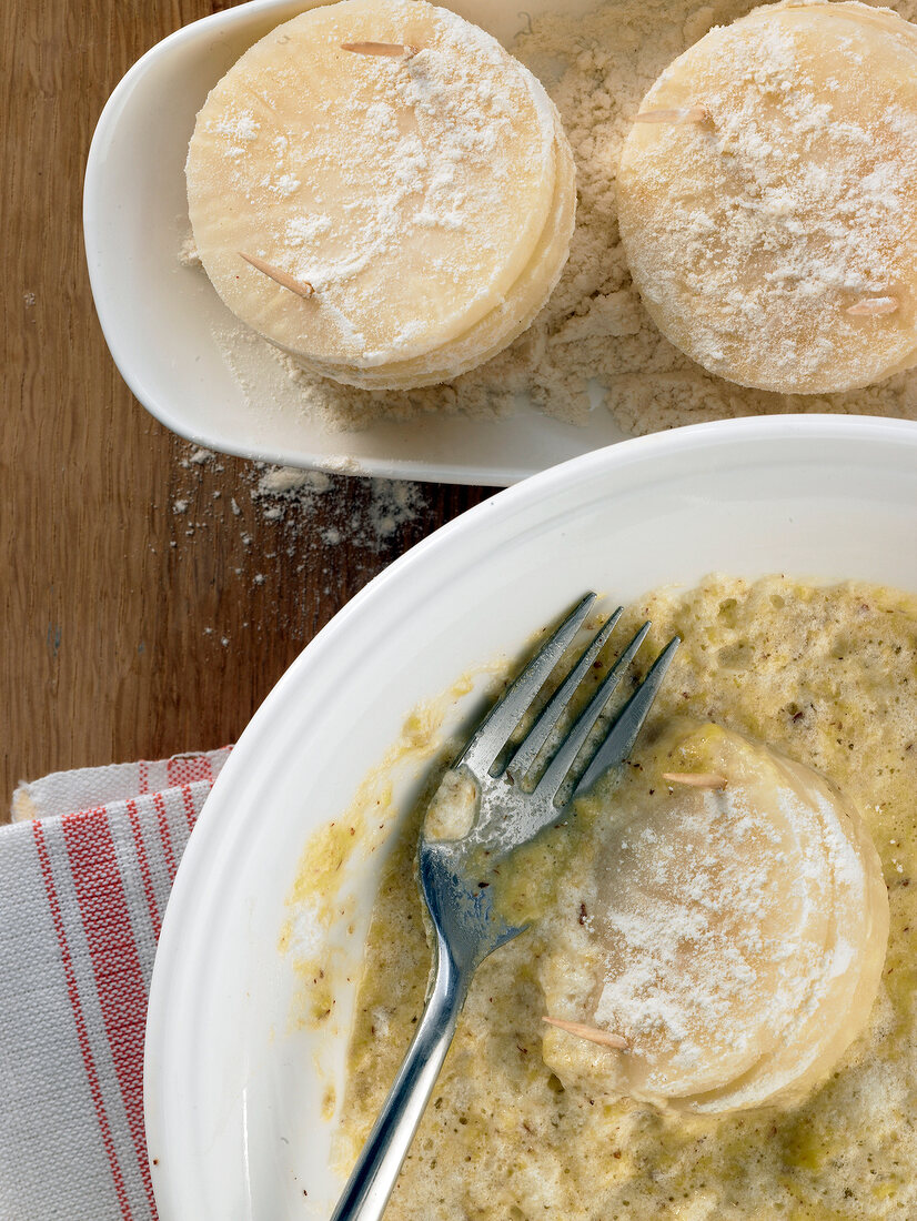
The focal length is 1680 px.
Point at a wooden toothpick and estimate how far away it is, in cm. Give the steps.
Position in the image: (588, 1033)
Endpoints: (542, 1018), (628, 1046)
Span in pixels = sqrt((628 - 542)^2 + (1046 - 1018)^2) = 90 px
True span ≈ 1.8 cm
Distance = focal length * true span / span in pixels = 1680 * 1.8 / 90 = 33.6 cm
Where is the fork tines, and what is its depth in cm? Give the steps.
Position in the image: (560, 706)
Endpoints: (481, 777), (676, 637)
Span in pixels = sqrt((676 - 481)^2 + (777 - 637)^2) = 240 px
True span ≈ 5.0 cm
Distance = focal length * true span / span in pixels = 1680 * 5.0 / 240 = 35.0 cm
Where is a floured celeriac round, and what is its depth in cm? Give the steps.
Position in the image: (719, 935)
Endpoints: (643, 1099), (799, 766)
Span in pixels = sqrt((799 - 643)^2 + (1099 - 766)^2) = 368 px
True span ≈ 7.5 cm
Distance = focal length * true span / span in pixels = 1680 * 7.5 / 368 = 34.2 cm
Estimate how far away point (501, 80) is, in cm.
34.5
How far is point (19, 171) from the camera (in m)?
0.396
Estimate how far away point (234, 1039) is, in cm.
33.0
